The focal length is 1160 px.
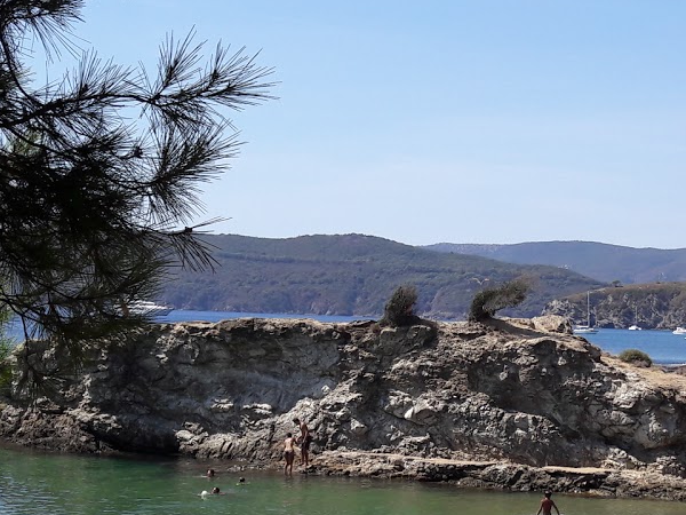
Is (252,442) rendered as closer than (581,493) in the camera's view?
No

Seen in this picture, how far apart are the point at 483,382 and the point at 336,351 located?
4.93 m

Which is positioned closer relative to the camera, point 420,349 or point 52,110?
point 52,110

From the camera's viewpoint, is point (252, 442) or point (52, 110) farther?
point (252, 442)

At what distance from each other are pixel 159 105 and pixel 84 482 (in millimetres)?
28944

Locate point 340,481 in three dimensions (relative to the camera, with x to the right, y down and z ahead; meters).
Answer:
(-0.06, 6.23, 32.34)

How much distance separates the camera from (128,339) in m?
4.83

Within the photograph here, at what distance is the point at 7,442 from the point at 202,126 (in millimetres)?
36781

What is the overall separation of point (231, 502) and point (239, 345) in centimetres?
862

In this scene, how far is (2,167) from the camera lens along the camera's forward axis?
4400 mm

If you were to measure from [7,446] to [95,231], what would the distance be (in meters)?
36.2

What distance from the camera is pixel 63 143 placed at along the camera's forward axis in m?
4.44

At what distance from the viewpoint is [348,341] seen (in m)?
35.2

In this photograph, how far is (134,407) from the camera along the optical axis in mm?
37666

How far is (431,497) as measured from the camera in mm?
29574

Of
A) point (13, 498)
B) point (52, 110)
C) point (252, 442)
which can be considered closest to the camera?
point (52, 110)

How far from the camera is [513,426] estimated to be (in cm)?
3193

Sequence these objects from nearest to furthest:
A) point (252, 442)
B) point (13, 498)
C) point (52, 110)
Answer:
point (52, 110)
point (13, 498)
point (252, 442)

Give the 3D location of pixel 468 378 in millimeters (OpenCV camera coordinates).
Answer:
(3596, 3470, 33051)

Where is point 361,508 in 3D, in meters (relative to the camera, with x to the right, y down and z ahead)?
(0.46, 6.07, 27.95)

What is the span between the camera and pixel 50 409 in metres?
38.1

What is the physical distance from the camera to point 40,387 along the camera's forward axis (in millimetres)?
5603

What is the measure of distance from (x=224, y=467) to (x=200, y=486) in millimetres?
3963
